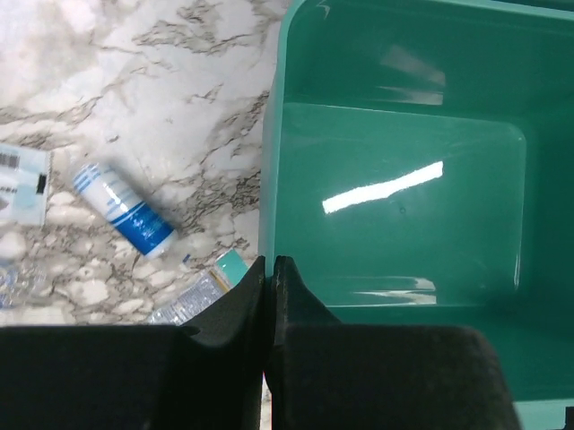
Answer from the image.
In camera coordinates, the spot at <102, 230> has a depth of 0.29 metres.
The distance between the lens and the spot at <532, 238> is 0.26 metres.
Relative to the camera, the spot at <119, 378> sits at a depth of 0.03 metres.
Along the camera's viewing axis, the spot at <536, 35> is 0.16 metres out.
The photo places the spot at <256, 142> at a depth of 0.31 metres.
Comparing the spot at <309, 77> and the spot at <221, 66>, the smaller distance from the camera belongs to the spot at <309, 77>.
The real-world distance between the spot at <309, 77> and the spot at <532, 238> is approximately 0.20 metres.
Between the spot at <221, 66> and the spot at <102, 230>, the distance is 0.17 metres.
